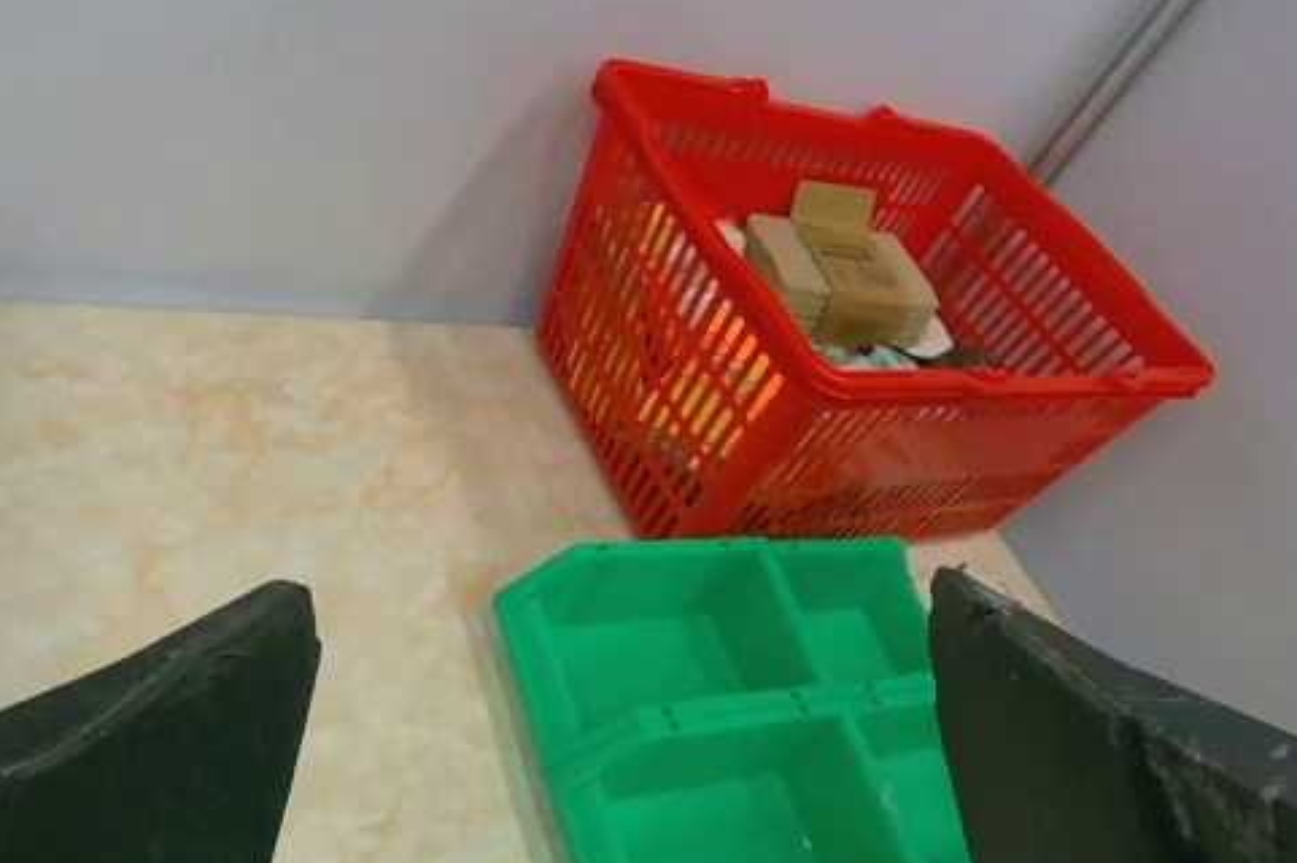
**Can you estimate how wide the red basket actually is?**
approx. 472 mm

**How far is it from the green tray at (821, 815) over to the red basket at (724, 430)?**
approx. 243 mm

